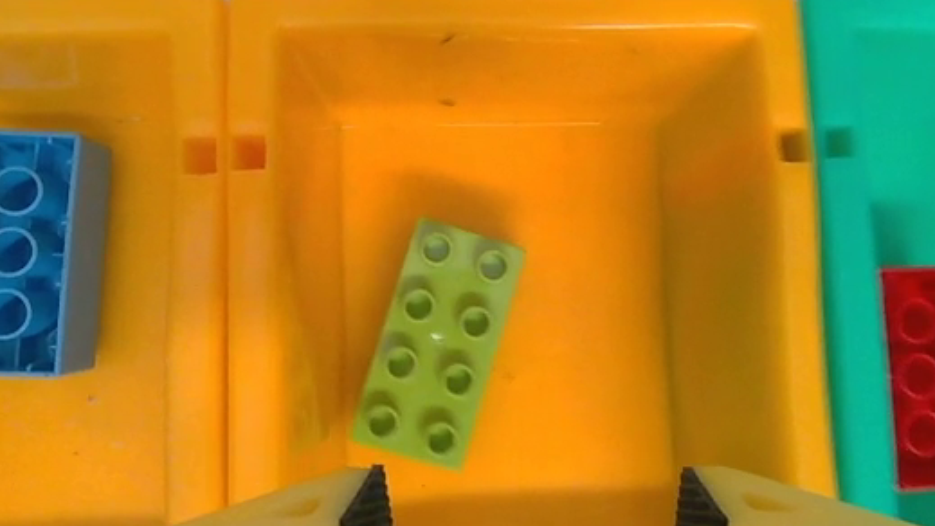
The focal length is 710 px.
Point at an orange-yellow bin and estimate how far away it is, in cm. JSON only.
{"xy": [620, 136], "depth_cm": 21.7}
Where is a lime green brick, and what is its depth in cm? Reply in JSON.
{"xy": [429, 373], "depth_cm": 19.2}
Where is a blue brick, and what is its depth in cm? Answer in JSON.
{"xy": [24, 247], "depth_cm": 18.4}
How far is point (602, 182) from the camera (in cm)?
22.0
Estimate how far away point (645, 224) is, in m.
0.220
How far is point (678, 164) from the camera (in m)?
0.199
